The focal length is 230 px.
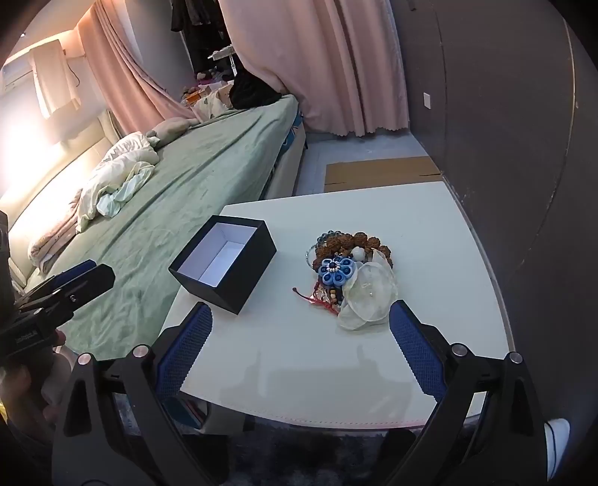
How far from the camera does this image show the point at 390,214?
13.31 inches

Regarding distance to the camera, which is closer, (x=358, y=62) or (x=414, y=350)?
(x=414, y=350)

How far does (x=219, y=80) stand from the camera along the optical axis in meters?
1.778

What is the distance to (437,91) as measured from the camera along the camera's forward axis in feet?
2.748

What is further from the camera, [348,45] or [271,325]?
[348,45]

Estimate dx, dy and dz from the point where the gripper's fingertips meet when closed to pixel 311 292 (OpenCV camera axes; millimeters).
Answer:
(13, 29, 150)

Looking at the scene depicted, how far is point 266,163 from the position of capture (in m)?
0.795

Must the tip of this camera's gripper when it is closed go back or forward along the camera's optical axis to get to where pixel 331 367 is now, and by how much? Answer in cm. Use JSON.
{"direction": "forward", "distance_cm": 7.6}

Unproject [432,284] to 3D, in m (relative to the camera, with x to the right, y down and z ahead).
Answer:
(0.157, 0.052, 0.236)

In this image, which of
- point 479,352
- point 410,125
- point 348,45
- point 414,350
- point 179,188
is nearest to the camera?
point 414,350

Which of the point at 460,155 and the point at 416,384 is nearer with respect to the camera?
the point at 416,384

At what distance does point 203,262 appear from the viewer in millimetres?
347

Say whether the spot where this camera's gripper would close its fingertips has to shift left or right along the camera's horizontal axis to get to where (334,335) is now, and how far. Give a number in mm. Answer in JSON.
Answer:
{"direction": "right", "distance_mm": 37}

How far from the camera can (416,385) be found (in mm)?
165

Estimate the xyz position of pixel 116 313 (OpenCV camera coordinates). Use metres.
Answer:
(-0.366, 0.148, 0.333)

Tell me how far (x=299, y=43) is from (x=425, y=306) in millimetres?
1727

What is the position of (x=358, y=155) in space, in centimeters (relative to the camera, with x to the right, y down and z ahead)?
(39.9, -57.3, 144.7)

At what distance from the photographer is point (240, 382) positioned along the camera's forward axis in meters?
0.211

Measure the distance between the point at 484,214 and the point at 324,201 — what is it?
73.2cm

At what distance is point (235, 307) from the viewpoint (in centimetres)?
27.4

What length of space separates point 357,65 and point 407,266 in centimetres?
153.7

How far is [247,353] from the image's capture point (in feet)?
0.779

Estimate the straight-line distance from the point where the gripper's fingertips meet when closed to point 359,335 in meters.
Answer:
0.130

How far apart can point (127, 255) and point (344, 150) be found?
150.3 centimetres

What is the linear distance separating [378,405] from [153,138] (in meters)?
1.983

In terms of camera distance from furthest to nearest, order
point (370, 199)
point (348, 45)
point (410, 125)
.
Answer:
1. point (410, 125)
2. point (348, 45)
3. point (370, 199)

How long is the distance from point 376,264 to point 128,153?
4.498 ft
